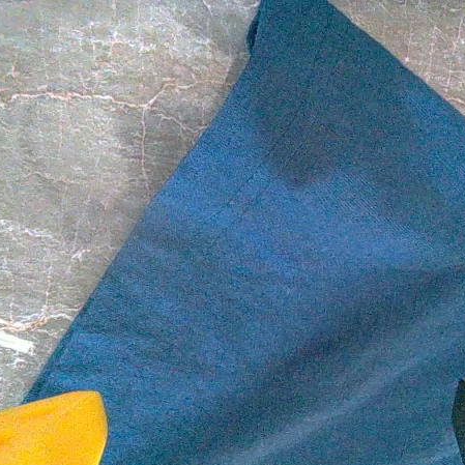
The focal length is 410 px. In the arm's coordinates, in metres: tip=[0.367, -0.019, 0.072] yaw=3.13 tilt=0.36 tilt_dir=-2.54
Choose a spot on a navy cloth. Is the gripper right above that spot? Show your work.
Navy cloth: at (345, 256)
Spot straight below the gripper: (232, 308)
Offset right in the picture ≈ 0.044 m
Offset up in the picture ≈ 0.017 m
Picture right, in the arm's axes = (cos(yaw), sin(yaw)) = (cos(3.13), sin(3.13)) = (-1.000, 0.012)
Picture up, in the arm's axes = (-sin(yaw), cos(yaw)) = (-0.012, -1.000)
Move = offset right · picture right + offset up · picture up = 0.044 · (-1.000, 0.012) + 0.017 · (-0.012, -1.000) = (-0.044, -0.016) m
New position = tip + move = (0.367, -0.019) + (-0.044, -0.016) = (0.323, -0.035) m
Length of the move = √((-0.044)² + (-0.016)²) = 0.047 m
Lined up (within 0.02 m)? 0.047 ≥ 0.02, so no
